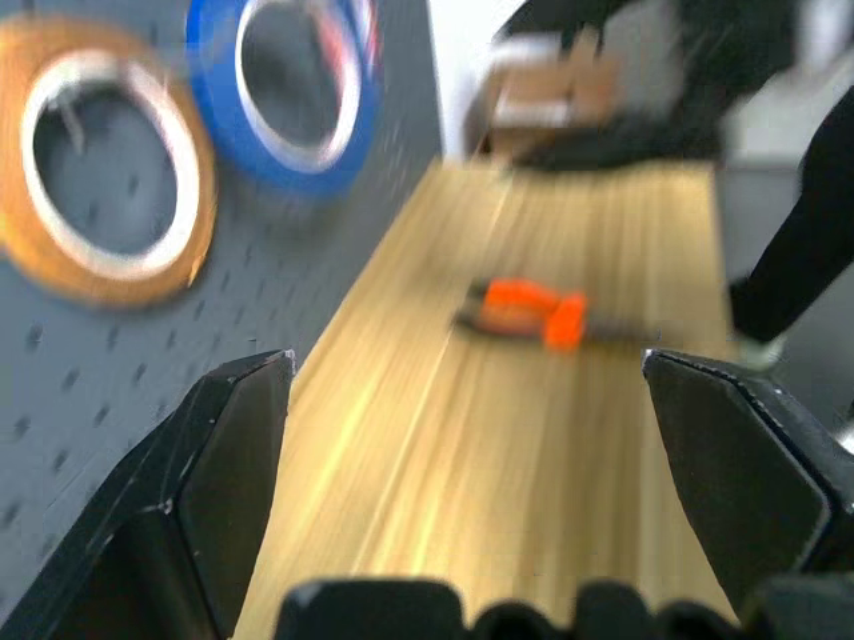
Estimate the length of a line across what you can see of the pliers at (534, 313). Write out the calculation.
True span ≈ 13.3 cm
Edge pixels: (468, 298), (651, 341)
Apparent span = √((651 − 468)² + (341 − 298)²) = 188 px
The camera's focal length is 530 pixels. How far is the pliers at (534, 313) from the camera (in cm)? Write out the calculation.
Distance = focal length × true span ÷ apparent span = 530 × 13.3 ÷ 188 = 37.5 cm
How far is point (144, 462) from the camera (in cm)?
6.6
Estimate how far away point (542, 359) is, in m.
0.350
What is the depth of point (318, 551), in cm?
27.4
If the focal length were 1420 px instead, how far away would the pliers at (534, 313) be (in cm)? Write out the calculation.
Distance = focal length × true span ÷ apparent span = 1420 × 13.3 ÷ 188 = 100.5 cm
